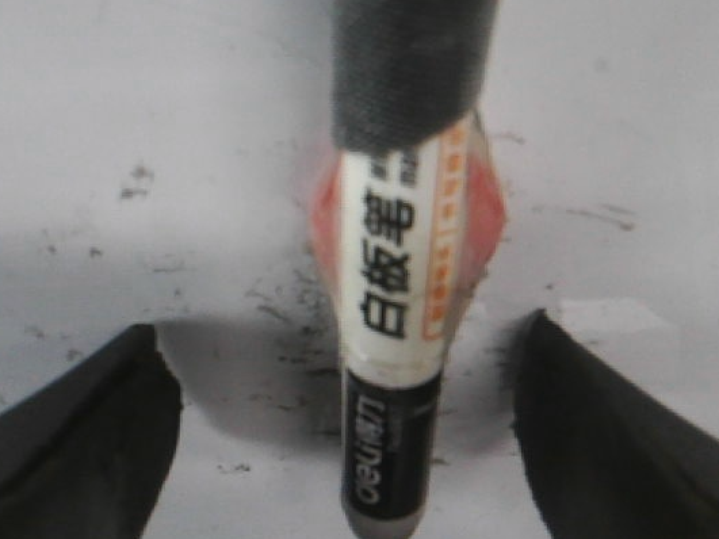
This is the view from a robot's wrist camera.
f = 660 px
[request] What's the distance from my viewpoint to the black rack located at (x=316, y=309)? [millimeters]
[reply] There isn't a black rack in this view.
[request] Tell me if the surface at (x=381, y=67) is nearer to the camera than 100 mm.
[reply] yes
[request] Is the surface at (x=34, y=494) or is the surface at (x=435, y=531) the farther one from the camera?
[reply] The farther one is the surface at (x=435, y=531).
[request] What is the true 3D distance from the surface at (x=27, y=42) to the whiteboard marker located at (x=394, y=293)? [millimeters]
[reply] Straight line: 64 mm.
